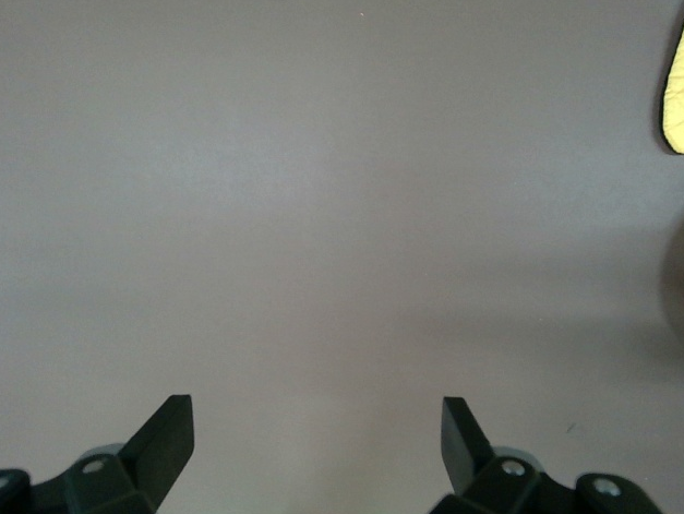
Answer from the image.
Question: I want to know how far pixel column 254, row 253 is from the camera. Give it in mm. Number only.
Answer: 638

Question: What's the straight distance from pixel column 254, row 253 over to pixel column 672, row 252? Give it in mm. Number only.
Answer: 603

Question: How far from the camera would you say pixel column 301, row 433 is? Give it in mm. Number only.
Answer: 665

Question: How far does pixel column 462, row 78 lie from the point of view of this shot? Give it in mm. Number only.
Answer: 589

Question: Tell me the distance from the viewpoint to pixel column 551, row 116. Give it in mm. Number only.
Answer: 586

